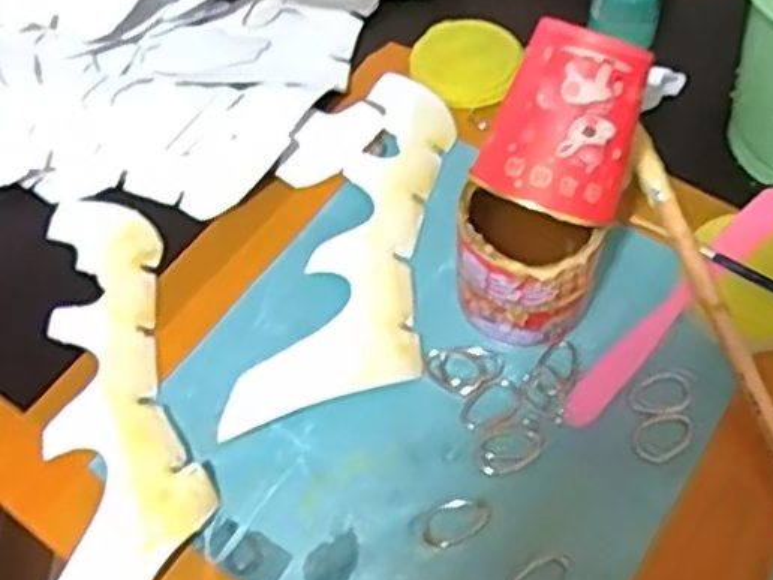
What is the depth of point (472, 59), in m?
0.549
